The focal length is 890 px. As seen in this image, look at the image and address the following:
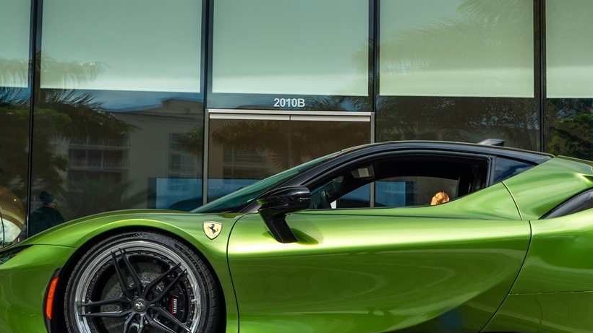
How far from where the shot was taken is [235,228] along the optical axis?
15.6 ft

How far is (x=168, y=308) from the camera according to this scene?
4779 mm

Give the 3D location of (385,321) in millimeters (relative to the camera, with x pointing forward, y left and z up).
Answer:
(4581, -461, -801)

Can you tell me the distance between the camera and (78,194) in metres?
12.3

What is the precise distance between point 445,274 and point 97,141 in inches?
340

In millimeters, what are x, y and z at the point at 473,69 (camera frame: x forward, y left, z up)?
(12820, -2566, 1400)

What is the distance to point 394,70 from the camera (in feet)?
42.1

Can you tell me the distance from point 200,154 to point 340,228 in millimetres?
7776

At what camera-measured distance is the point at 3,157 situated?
12398mm

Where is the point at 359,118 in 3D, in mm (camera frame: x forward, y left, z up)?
(12557, -901, 678)

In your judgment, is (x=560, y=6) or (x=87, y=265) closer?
(x=87, y=265)

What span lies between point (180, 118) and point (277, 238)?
26.4ft

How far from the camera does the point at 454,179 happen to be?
521 cm

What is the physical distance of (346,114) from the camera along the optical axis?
12580 mm

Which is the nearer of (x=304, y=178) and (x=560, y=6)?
(x=304, y=178)

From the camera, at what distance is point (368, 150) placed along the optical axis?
5031 mm

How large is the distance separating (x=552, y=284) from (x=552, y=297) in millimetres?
68

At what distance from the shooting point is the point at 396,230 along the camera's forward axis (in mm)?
4672

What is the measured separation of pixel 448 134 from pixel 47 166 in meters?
5.53

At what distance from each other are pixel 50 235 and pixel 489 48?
364 inches
